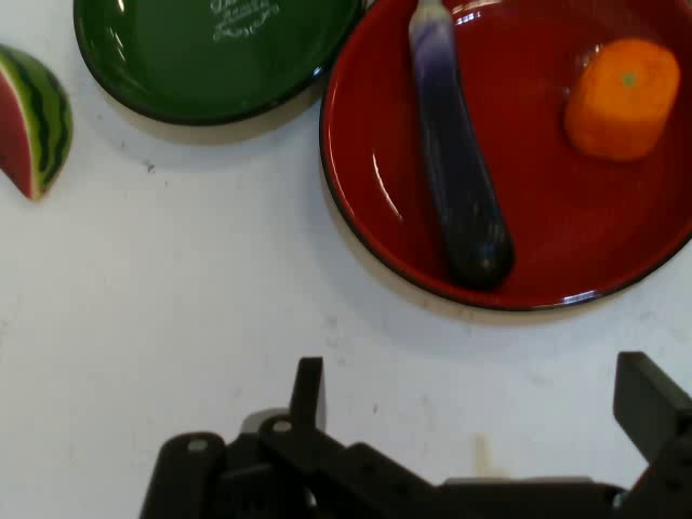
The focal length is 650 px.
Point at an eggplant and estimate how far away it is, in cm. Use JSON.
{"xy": [461, 183], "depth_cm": 39.2}
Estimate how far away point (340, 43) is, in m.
0.450
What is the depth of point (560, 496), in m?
0.101
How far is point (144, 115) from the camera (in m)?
0.464
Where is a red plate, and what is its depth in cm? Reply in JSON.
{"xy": [363, 204], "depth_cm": 42.2}
